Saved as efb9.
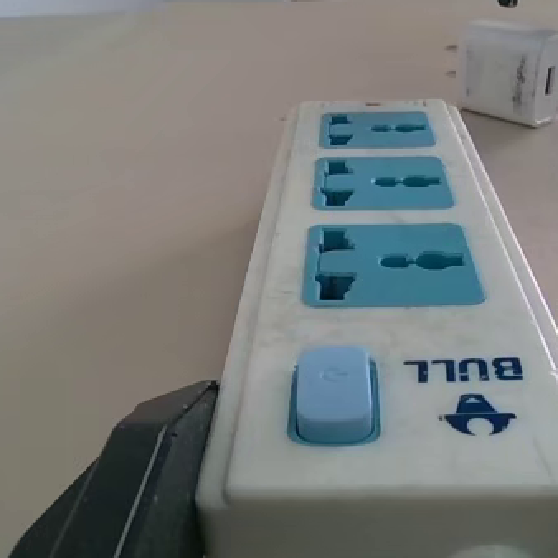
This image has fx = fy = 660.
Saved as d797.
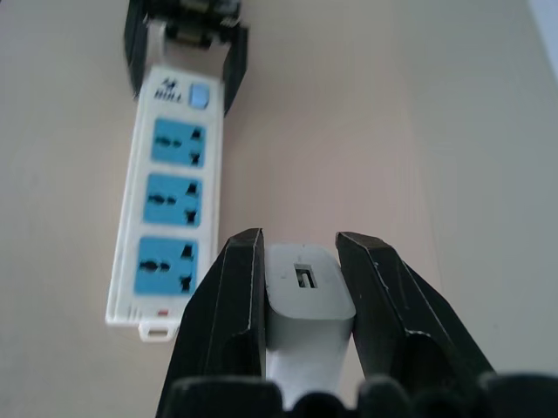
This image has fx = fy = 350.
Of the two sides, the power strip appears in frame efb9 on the right.
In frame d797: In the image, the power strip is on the left.
